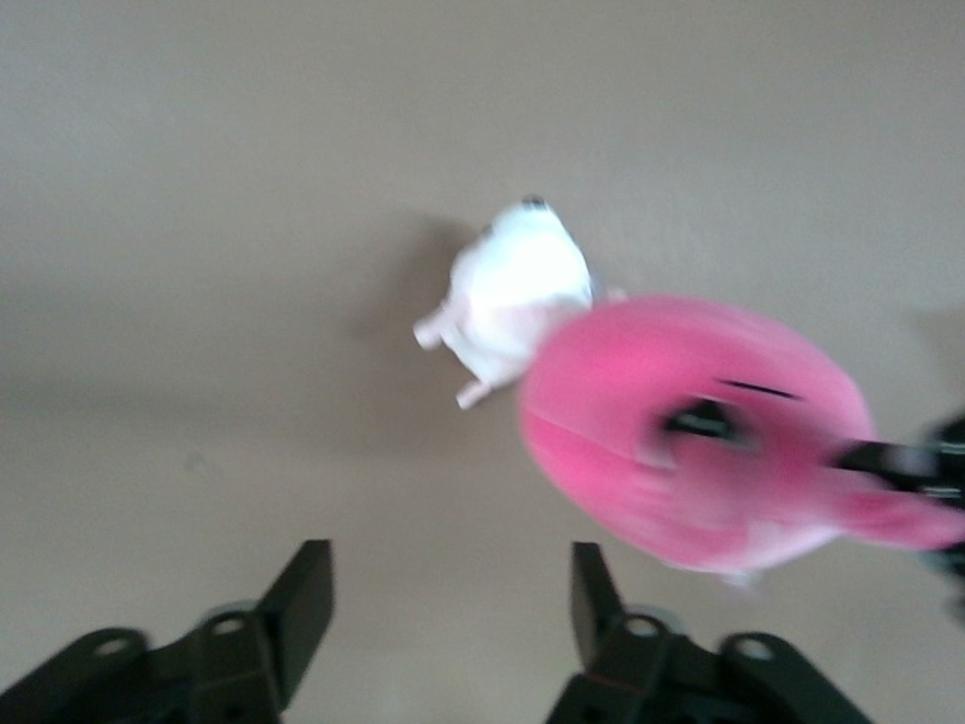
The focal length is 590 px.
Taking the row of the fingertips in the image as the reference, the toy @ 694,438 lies above it.
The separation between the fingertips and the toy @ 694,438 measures 206 millimetres.
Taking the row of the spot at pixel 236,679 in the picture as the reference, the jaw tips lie above it.
